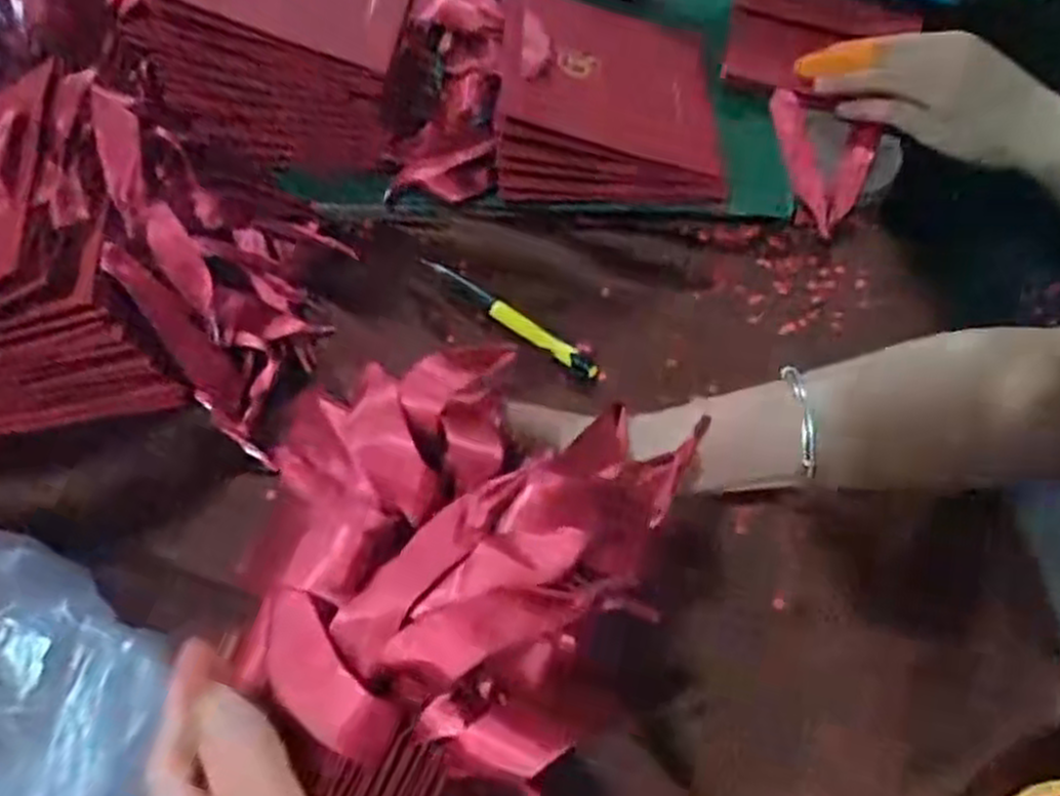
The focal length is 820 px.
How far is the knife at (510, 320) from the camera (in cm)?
47.9
